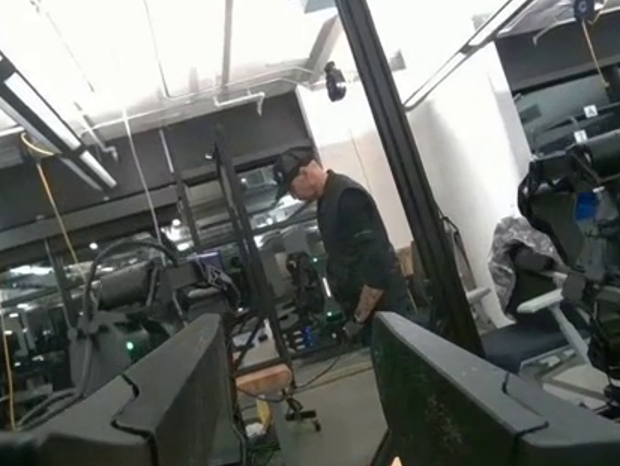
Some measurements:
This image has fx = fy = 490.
How much farther into the scene does the spot at (242, 17) lie than the spot at (69, 44), in m?
=> 0.53 m
Is the spot at (150, 188) or is the spot at (500, 343) the farther one from the camera?
=> the spot at (150, 188)
What's the as-the-crow-flies distance from the spot at (407, 448) to the spot at (69, 44), in m?
=> 3.81 m
For the log: distance between the spot at (150, 188) and the spot at (500, 343), in m?
=> 3.43 m
